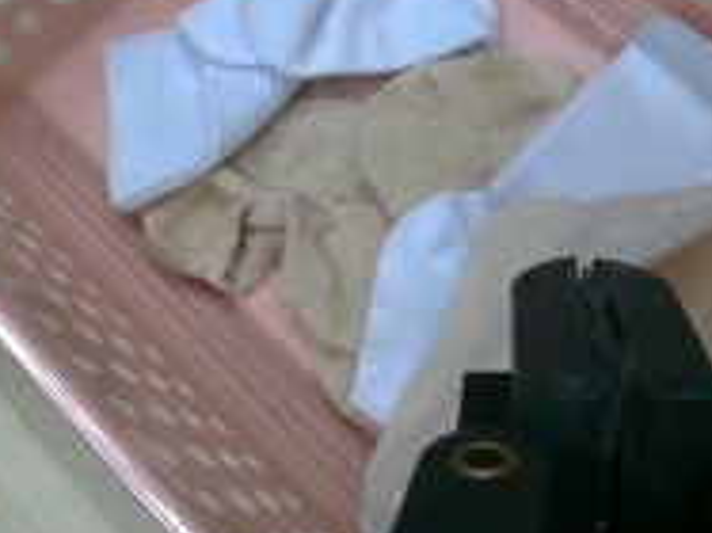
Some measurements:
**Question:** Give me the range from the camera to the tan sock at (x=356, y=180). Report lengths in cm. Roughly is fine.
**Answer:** Approx. 27 cm.

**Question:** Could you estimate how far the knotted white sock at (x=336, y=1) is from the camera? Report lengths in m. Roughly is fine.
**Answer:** Approx. 0.28 m.

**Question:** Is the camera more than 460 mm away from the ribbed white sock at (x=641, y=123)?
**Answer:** Nope.

